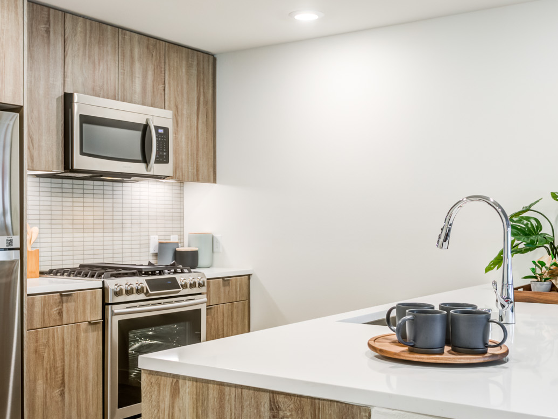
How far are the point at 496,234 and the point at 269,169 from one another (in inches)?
59.3

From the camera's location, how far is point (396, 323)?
1694 millimetres

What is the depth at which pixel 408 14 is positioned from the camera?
12.3 ft

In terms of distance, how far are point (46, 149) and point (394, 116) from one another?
6.24ft

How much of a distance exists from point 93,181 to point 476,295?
93.2 inches

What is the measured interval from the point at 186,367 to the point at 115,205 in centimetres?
291

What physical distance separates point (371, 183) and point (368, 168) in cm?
9

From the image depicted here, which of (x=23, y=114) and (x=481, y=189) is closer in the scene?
(x=23, y=114)

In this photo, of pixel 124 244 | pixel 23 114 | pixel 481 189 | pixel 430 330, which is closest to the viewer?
pixel 430 330

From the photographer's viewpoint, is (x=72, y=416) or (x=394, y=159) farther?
(x=394, y=159)

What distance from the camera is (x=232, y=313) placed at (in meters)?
4.34

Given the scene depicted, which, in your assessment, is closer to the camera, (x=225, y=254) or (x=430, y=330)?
(x=430, y=330)

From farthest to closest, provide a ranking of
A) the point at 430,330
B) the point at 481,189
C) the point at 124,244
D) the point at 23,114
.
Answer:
the point at 124,244 > the point at 481,189 > the point at 23,114 > the point at 430,330

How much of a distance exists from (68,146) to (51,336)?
1.01 m

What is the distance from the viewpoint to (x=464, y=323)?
1.52 meters

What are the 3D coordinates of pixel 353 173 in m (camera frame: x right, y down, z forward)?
(0.44, -0.21, 4.09)

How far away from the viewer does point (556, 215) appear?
345cm

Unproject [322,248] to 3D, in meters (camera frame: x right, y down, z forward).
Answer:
(0.26, 0.24, 4.22)

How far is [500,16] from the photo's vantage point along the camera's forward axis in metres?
3.62

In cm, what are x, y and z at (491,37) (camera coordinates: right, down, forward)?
(111, -89, 365)

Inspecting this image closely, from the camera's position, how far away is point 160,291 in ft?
12.2

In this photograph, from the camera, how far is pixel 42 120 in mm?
3544

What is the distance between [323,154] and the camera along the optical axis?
4.21m
